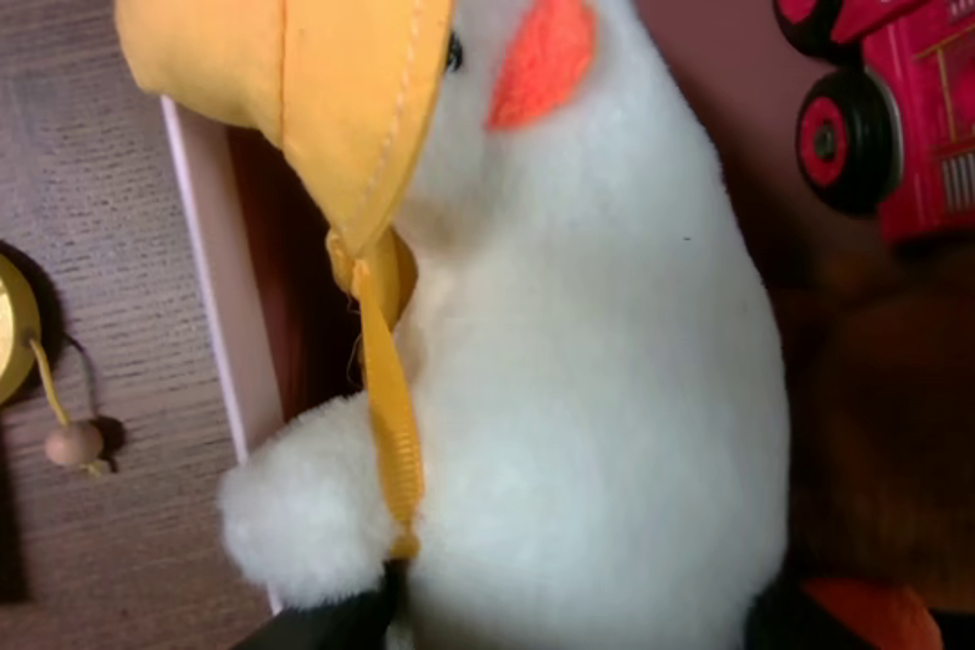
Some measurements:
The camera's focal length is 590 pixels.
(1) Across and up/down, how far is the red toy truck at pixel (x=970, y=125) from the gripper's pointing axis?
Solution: Right: 79 millimeters and up: 58 millimeters.
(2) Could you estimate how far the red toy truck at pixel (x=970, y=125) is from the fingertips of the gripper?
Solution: 109 millimeters.
